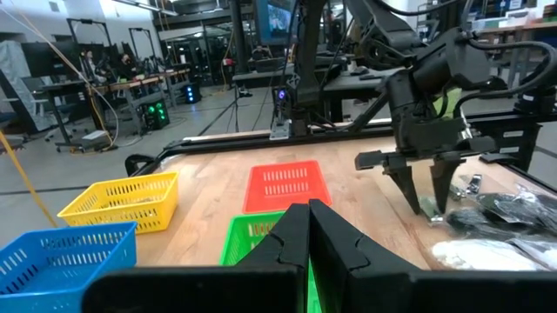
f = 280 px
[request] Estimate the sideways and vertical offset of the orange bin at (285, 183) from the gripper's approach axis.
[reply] 0.2 inches to the left, then 5.9 inches down
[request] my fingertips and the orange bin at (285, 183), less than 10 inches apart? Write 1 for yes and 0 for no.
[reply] 0
